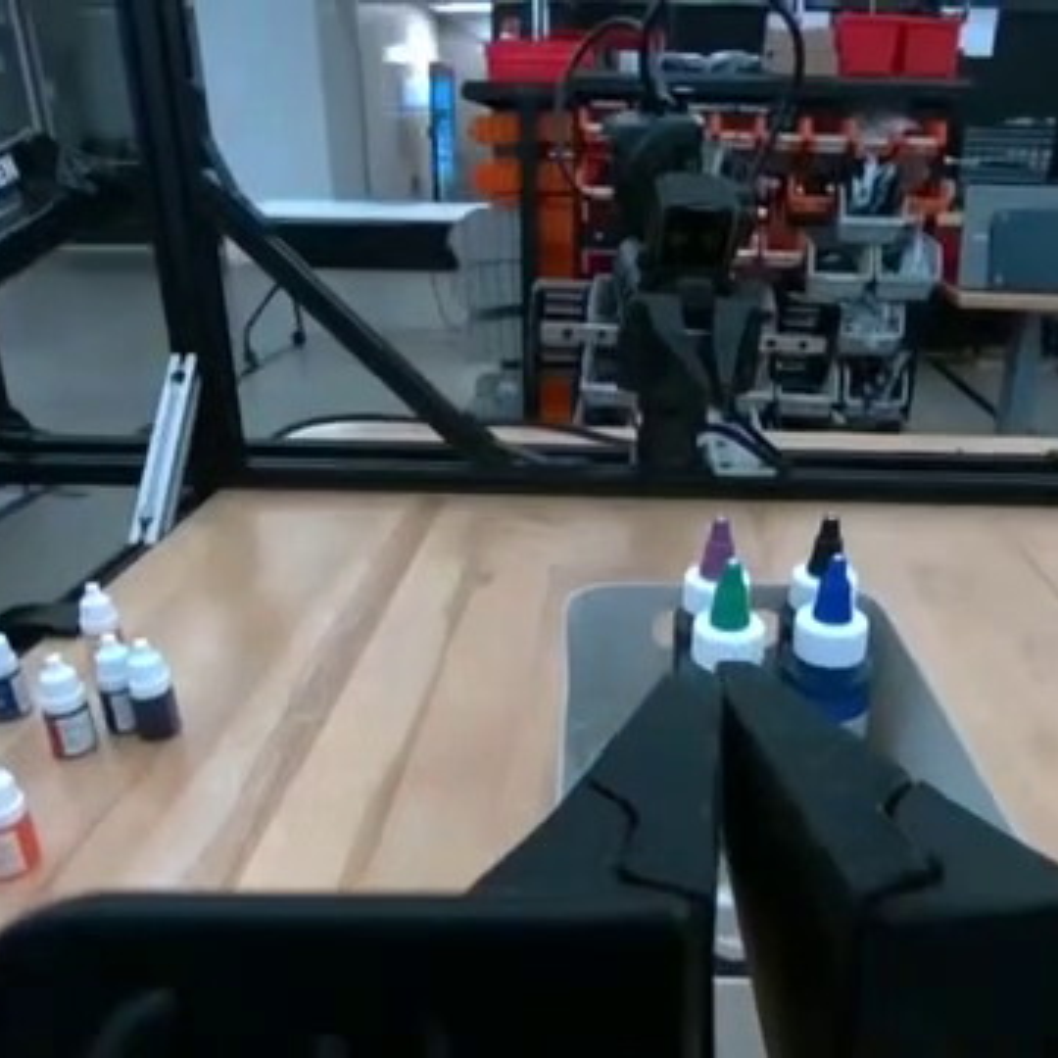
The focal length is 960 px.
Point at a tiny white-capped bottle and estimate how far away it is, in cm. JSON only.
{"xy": [60, 680], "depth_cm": 42.4}
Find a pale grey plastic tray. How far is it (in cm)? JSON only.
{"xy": [612, 612], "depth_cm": 42.0}
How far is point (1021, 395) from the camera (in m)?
2.459
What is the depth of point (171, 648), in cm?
52.8
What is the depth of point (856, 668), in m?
0.358
